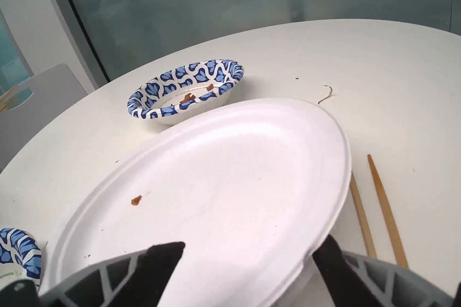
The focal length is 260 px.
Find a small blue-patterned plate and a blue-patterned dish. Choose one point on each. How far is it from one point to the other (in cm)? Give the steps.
Small blue-patterned plate: pixel (194, 88), depth ~ 46.2 cm
Blue-patterned dish: pixel (5, 255), depth ~ 21.4 cm
Offset in the image plane ~ 26.8 cm
Depth offset = 46.2 - 21.4 = 24.8 cm
Straight-line distance = sqrt(offset in the image plane**2 + depth offset**2) = sqrt(26.8**2 + 24.8**2) = 36.5 cm
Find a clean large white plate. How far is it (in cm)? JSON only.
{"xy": [245, 182], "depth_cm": 21.2}
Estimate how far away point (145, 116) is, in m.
0.34
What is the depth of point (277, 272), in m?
0.12
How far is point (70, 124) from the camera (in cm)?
50.9
